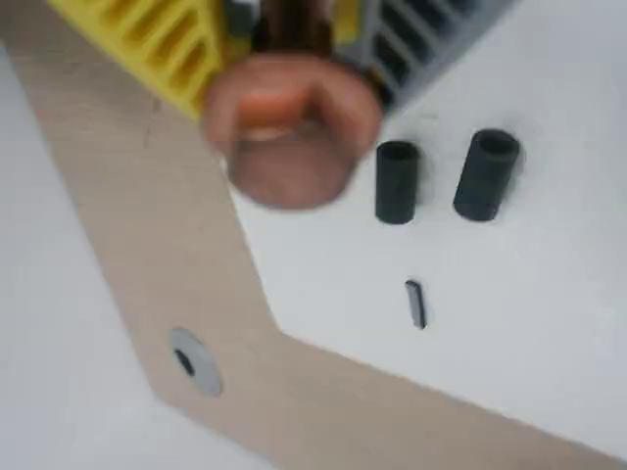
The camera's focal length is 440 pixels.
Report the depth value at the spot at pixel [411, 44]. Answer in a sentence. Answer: The spot at pixel [411, 44] has a depth from the camera of 7.4 centimetres.
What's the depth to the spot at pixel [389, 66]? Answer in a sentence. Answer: The z-distance from the camera to the spot at pixel [389, 66] is 8.0 centimetres.
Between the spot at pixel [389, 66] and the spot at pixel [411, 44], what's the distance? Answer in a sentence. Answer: Taking depth into account, the spot at pixel [389, 66] and the spot at pixel [411, 44] are 0.6 centimetres apart.
